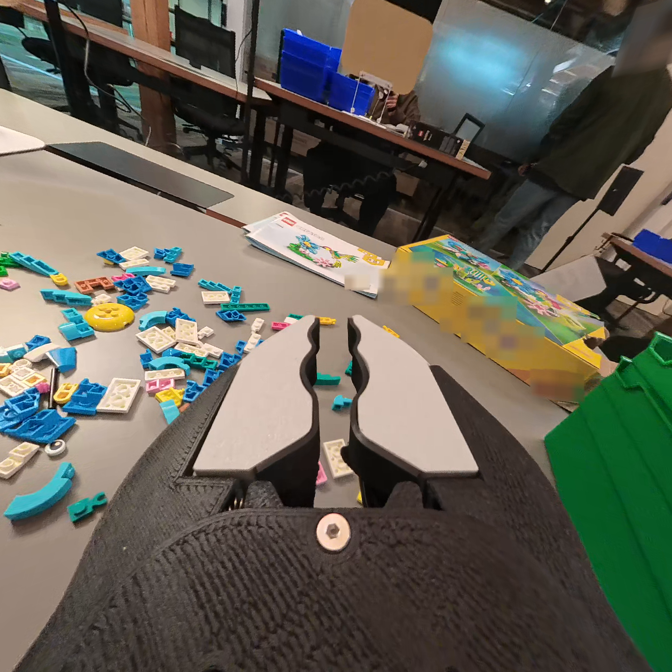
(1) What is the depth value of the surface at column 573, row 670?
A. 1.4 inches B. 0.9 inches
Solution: A.
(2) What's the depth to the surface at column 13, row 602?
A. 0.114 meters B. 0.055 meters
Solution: A.
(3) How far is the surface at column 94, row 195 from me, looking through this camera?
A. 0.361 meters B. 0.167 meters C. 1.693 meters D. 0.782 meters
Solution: A.
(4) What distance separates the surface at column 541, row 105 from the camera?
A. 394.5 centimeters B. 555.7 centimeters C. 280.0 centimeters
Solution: C.
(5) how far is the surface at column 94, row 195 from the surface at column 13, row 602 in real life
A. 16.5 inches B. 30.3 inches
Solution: A.
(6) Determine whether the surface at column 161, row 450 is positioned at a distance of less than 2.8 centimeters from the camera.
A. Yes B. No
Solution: B.
